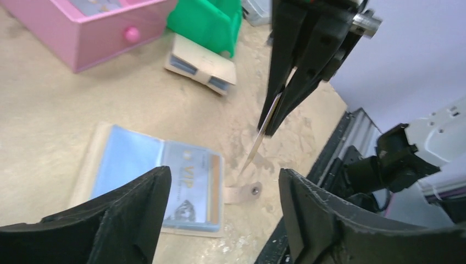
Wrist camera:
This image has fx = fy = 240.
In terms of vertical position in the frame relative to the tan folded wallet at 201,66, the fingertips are further down.
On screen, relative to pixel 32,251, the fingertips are higher.
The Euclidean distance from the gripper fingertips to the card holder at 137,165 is 0.141 m.
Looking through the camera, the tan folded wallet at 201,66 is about 0.342 m away.
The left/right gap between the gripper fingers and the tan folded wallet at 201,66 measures 0.043 m left.
